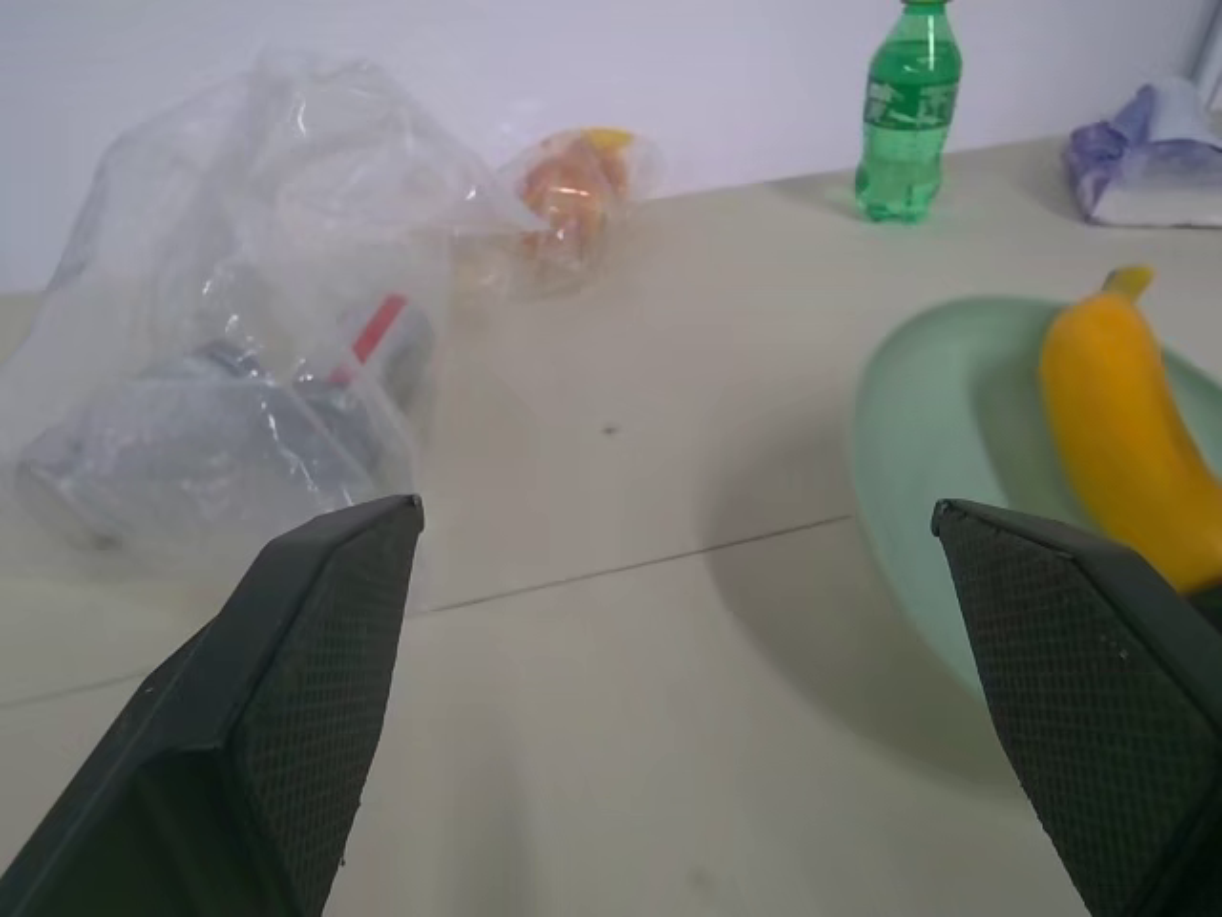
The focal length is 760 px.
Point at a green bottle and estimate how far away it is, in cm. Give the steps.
Location: (919, 65)
Edge pixels: (865, 105), (952, 116)
Size in pixels = √((952 - 865)² + (116 - 105)²) = 88 px
True size ≈ 6.0 cm
Depth = focal length · true size / size in pixels = 760 · 6.0 / 88 = 51.8 cm
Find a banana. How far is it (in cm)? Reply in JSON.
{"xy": [1135, 467], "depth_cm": 24.3}
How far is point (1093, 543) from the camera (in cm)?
7.7
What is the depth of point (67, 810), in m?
0.05
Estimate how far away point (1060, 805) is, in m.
0.07
